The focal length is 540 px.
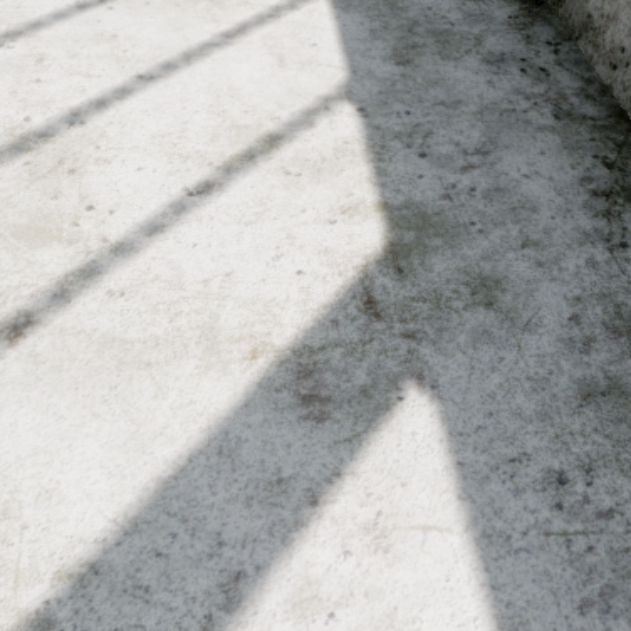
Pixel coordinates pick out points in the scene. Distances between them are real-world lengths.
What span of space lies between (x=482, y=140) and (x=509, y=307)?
65 cm

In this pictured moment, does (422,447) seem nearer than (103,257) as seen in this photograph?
Yes

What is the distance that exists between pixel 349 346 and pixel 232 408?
11.5 inches

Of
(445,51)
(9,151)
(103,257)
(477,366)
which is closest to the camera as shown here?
(477,366)

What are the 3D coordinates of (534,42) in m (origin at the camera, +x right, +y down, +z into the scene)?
(0.90, -1.12, 1.97)

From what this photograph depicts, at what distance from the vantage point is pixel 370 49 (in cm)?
191

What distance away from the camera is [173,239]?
1.45 metres

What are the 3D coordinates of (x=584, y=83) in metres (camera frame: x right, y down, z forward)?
(1.03, -0.89, 1.84)

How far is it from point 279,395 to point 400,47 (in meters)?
1.44

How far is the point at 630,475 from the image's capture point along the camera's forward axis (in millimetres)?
1140

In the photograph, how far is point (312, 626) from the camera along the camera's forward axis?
103 centimetres

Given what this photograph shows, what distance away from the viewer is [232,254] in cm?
142

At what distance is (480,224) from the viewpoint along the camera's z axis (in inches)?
58.4

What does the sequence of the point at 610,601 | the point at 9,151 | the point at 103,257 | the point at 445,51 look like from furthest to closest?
the point at 445,51 > the point at 9,151 > the point at 103,257 > the point at 610,601

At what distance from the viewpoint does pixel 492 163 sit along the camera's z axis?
5.28ft

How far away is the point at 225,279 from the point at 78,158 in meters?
0.62

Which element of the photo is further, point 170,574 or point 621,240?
point 621,240

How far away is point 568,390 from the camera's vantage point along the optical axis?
124 centimetres

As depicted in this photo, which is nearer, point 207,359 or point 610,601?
point 610,601

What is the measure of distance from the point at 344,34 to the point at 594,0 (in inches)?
39.1

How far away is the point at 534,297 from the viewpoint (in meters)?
1.36

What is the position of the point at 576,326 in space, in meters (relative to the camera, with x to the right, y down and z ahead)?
(0.67, 0.03, 1.32)

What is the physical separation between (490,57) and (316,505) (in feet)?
5.62
